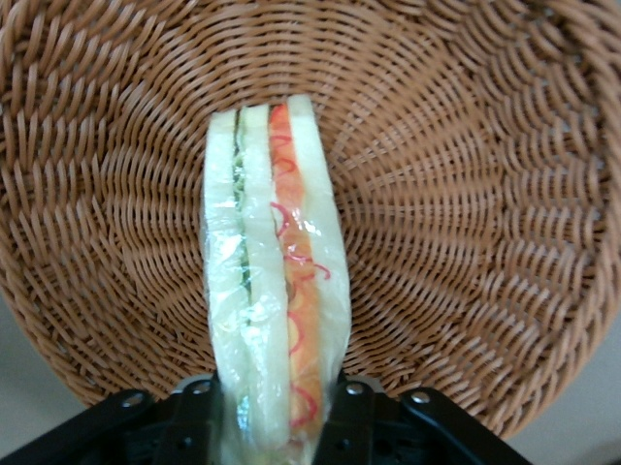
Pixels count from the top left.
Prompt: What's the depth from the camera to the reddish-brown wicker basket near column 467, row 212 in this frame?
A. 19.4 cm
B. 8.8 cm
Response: A. 19.4 cm

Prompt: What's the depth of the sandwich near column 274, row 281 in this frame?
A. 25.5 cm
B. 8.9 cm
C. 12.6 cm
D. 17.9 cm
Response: C. 12.6 cm

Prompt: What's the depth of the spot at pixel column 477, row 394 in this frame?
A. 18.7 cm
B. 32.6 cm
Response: A. 18.7 cm

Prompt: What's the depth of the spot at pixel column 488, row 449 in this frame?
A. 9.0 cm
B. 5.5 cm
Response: A. 9.0 cm

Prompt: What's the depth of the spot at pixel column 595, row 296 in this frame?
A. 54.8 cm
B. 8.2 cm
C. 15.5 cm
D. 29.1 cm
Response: C. 15.5 cm

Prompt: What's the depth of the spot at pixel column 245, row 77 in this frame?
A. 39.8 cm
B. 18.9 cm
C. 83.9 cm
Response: B. 18.9 cm

